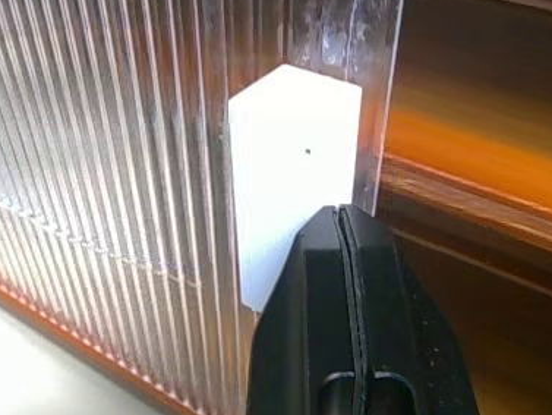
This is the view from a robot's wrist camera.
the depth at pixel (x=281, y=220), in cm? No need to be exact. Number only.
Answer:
11
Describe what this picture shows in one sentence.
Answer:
A black gripper is right up against a white piece mounted on a clear ribbed panel, with orange-brown wooden surfaces to the right.
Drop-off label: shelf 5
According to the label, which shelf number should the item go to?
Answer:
The item should go to shelf 5.
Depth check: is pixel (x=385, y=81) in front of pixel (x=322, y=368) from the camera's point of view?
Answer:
no
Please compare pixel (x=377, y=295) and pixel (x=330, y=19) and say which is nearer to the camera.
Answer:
pixel (x=377, y=295)
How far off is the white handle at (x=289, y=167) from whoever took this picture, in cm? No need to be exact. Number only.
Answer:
10
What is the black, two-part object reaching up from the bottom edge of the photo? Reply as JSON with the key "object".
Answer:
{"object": "gripper"}
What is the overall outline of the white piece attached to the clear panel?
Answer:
Elongated with a pointed top
